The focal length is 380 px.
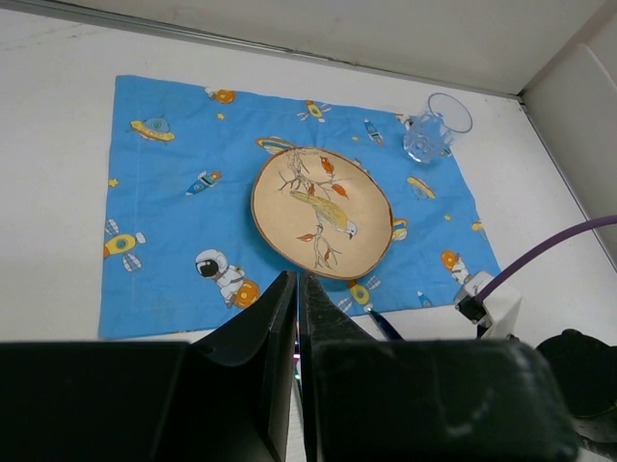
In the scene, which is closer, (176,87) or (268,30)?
(176,87)

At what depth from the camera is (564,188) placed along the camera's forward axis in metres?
0.774

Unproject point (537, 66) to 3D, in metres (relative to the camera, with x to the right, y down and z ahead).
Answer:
(0.519, -0.390, 0.856)

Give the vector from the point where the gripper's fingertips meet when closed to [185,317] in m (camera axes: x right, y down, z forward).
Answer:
(-0.126, 0.068, 0.244)

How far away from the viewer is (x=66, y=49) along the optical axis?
1.641 feet

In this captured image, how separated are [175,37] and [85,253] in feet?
1.265

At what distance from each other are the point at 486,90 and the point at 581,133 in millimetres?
221

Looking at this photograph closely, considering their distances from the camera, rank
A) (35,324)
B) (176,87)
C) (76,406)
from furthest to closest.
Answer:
(176,87), (35,324), (76,406)

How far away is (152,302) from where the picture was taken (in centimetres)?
38.9

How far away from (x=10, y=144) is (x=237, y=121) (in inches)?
10.61

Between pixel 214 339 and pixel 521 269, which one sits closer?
pixel 214 339

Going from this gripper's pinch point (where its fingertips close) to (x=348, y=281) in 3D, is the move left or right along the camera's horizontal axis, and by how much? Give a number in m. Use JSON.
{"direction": "right", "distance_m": 0.053}

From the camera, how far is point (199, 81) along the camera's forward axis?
0.555m

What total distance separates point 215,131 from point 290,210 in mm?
156

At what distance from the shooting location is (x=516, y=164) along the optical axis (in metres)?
0.752

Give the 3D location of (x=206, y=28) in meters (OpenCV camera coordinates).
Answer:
(-0.172, -0.344, 0.617)

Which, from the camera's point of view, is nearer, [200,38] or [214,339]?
[214,339]

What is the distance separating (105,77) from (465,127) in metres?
0.552

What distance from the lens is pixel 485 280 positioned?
13.69 inches

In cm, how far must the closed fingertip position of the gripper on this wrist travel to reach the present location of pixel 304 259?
31.0

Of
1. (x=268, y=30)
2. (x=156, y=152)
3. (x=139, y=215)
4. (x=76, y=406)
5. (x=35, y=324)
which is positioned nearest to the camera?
(x=76, y=406)

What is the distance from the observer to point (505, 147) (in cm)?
76.4

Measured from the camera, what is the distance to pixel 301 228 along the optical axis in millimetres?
486

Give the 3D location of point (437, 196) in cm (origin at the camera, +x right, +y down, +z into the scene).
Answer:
(20.6, -6.5, 61.6)

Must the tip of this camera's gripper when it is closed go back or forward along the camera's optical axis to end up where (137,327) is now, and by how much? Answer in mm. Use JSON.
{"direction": "forward", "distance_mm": 224}

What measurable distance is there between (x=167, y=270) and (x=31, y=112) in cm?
25.5

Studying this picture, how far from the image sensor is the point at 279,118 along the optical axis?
1.885 ft
